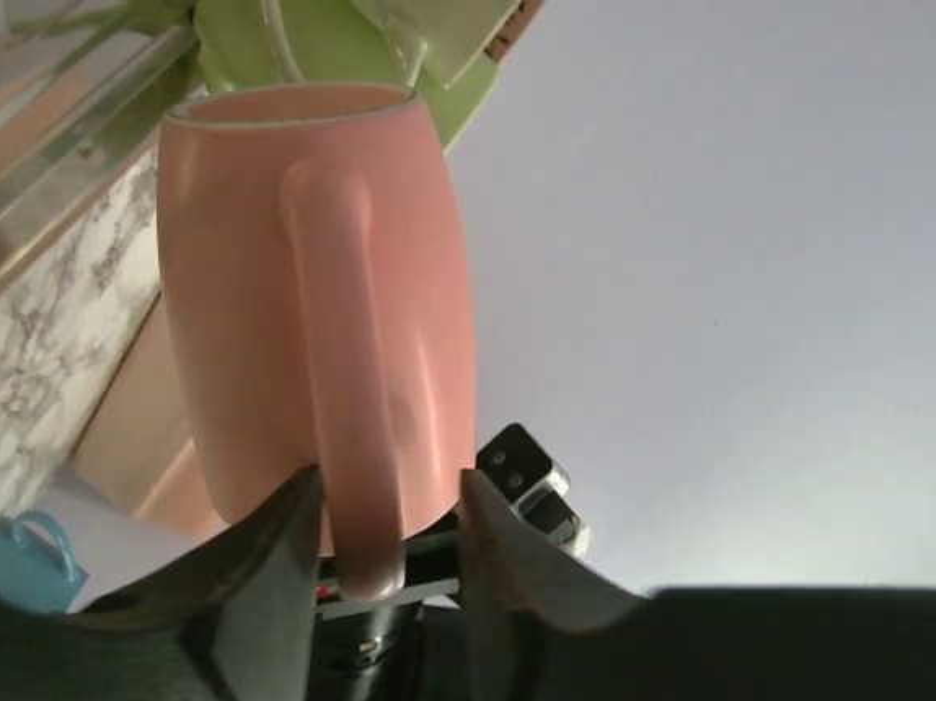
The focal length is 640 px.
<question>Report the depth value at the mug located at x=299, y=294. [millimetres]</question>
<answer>127 millimetres</answer>
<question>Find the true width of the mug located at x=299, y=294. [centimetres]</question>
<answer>7.0 centimetres</answer>
